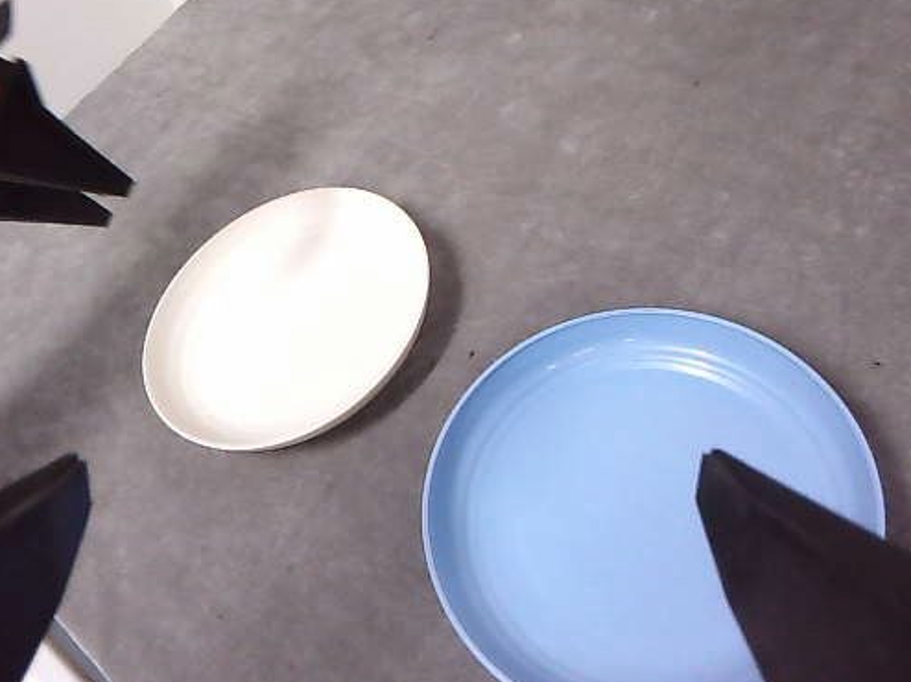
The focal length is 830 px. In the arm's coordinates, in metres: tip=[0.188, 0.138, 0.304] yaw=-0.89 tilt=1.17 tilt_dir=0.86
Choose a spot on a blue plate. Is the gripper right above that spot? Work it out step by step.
Blue plate: at (646, 505)
Where the gripper would land: below the image
Gap right in the image ≈ 0.015 m
Gap up in the image ≈ 0.127 m
Image right, in the arm's axes = (cos(yaw), sin(yaw)) = (cos(-0.89), sin(-0.89)) = (0.629, -0.777)
Image up, in the arm's axes = (-sin(yaw), cos(yaw)) = (0.777, 0.629)
Move = gap right * image right + gap up * image up = 0.015 * (0.629, -0.777) + 0.127 * (0.777, 0.629) = (0.108, 0.068) m
Goal = tip + move = (0.188, 0.138) + (0.108, 0.068) = (0.296, 0.206) m
Length of the move = sqrt(0.108^2 + 0.068^2) = 0.128 m
Lined up (within 0.02 m)? 0.128 >= 0.02, so no
